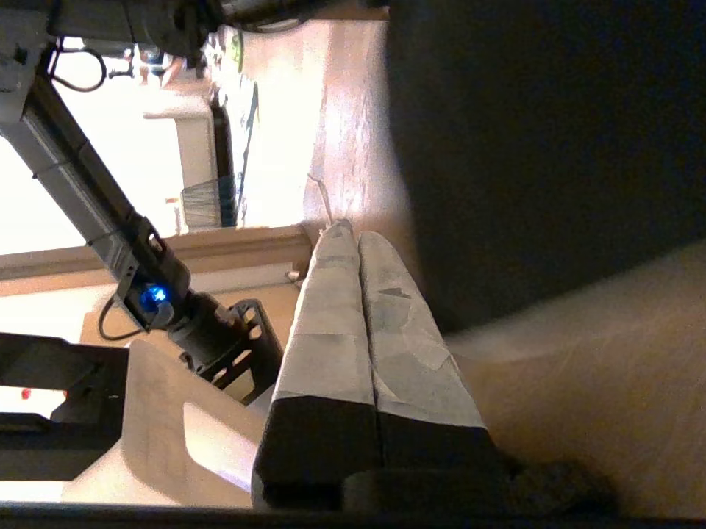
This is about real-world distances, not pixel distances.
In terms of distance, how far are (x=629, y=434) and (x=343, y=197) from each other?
90.2 cm

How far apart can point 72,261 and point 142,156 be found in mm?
1947

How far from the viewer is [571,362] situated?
0.62m

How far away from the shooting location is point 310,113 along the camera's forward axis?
1.46 meters

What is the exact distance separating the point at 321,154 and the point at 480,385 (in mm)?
868

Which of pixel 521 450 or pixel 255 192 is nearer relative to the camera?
pixel 521 450

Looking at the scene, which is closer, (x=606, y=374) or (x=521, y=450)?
(x=606, y=374)

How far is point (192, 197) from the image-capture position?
3.22 metres

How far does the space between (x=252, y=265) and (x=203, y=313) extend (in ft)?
2.93

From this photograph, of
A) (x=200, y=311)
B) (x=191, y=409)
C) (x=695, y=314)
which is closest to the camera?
(x=191, y=409)

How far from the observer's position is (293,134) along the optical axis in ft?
5.57

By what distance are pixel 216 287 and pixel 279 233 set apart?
0.907 ft

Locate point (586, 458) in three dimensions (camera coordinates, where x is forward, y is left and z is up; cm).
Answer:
(61.5, -29.1, -24.4)

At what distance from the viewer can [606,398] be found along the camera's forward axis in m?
0.57

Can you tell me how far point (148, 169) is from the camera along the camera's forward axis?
3086 millimetres

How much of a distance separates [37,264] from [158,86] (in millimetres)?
2294

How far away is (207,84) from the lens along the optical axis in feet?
10.80

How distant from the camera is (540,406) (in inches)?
26.89

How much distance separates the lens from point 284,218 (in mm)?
1959

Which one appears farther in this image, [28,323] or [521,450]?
[28,323]

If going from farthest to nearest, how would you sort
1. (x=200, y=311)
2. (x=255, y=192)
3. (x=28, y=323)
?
(x=255, y=192)
(x=28, y=323)
(x=200, y=311)

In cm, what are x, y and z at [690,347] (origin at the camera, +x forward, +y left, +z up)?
(47.8, -32.1, -7.9)

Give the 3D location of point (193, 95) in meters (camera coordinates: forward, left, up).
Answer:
(3.197, 1.103, 1.171)
